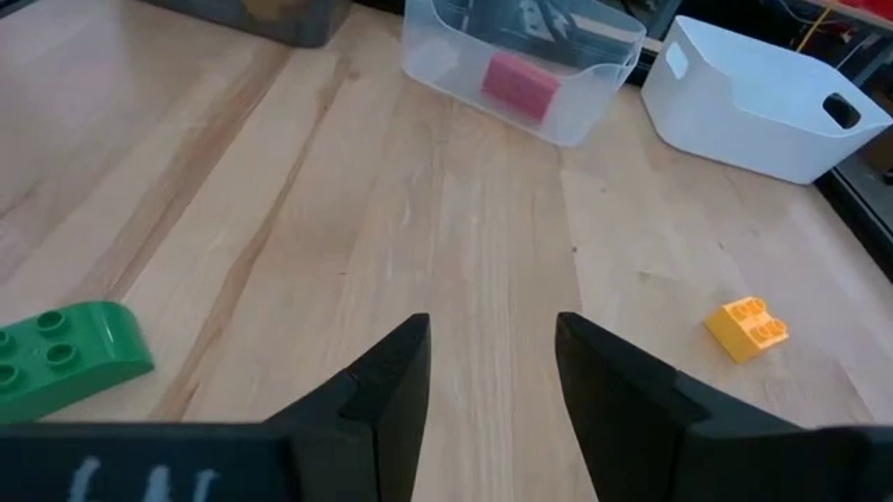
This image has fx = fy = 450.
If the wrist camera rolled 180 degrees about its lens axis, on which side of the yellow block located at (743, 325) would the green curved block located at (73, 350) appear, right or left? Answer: right
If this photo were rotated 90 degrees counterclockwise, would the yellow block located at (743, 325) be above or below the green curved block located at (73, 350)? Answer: above
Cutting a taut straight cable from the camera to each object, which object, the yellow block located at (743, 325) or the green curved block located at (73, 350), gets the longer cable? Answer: the yellow block
